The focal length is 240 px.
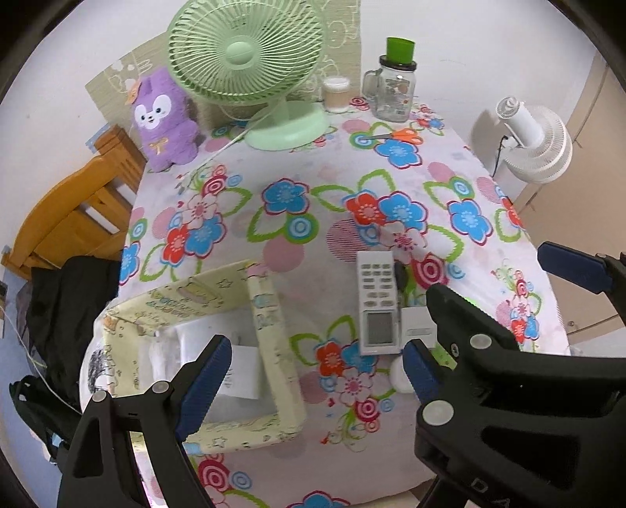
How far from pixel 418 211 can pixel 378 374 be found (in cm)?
23.3

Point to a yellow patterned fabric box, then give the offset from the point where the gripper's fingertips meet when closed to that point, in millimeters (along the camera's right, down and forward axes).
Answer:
(270, 336), offset (-35, 15, 50)

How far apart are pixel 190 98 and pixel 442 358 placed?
64.7 centimetres

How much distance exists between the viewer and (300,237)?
1.053 feet

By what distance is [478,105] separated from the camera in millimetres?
501

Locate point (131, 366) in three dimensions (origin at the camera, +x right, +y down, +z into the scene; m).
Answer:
(-0.216, 0.110, 0.205)

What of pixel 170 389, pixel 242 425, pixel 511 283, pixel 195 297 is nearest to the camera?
pixel 170 389

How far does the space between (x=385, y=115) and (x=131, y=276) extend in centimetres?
57.3

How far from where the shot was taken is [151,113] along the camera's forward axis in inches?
11.95

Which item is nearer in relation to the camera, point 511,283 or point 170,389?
point 170,389

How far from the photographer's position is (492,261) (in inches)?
11.13

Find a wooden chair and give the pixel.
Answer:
(74, 211)

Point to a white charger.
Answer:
(243, 375)

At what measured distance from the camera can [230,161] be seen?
0.400 metres

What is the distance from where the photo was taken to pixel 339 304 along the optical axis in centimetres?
28.1

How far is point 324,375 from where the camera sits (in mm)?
252

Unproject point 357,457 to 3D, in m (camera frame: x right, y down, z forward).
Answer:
(0.048, 0.209, 0.210)

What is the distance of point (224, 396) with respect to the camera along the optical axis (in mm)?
242

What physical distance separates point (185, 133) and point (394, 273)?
458 mm

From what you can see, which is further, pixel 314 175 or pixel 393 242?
pixel 314 175
